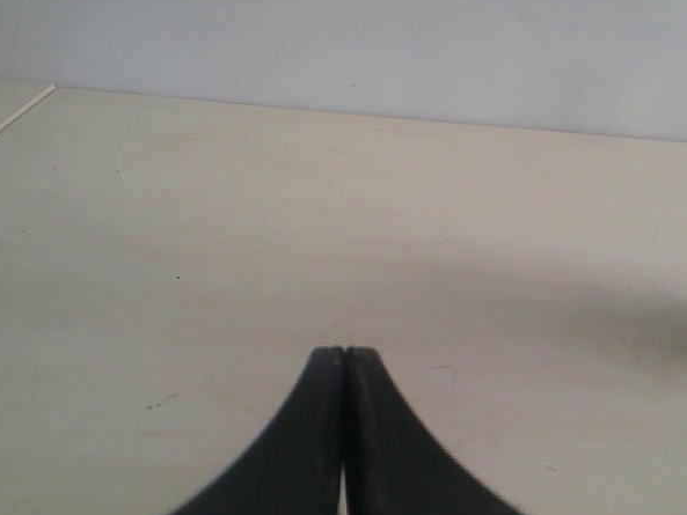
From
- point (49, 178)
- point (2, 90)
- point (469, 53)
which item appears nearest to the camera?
point (49, 178)

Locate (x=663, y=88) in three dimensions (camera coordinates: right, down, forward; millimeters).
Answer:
(360, -191, 643)

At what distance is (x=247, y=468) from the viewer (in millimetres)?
74

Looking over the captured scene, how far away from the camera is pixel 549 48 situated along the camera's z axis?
626 millimetres

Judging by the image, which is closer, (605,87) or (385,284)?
(385,284)

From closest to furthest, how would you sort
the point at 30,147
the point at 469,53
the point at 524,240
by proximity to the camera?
the point at 524,240, the point at 30,147, the point at 469,53

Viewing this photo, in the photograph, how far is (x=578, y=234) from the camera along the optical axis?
49.9 cm

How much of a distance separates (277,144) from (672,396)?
1.415 ft

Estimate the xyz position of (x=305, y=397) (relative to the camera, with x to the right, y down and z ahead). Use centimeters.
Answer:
(-0.6, 2.3, 9.4)

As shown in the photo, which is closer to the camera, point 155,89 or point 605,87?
point 605,87

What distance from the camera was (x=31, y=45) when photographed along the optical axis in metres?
0.686

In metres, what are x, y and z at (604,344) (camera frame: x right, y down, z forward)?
(0.177, 0.059, 0.392)

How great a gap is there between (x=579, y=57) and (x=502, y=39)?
0.290 ft

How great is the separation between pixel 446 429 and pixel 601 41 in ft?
1.614

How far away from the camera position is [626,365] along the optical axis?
37.7 cm

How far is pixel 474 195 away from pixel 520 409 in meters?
0.252

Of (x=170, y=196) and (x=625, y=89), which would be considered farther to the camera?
(x=625, y=89)

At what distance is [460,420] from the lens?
1.100 ft

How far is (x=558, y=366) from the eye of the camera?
0.373m

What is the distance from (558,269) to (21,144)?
1.751 ft

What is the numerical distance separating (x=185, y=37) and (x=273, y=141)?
172mm

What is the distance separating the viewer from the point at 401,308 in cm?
41.0

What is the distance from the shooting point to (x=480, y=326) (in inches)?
15.70
